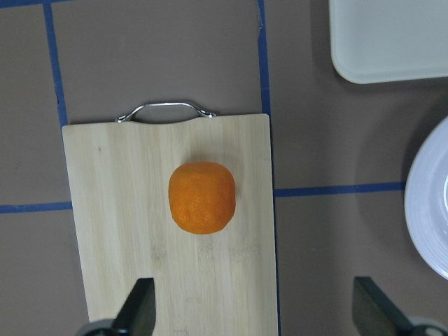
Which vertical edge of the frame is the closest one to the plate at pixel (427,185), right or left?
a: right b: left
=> a
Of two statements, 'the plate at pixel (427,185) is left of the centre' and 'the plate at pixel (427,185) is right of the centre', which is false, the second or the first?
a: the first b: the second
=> a
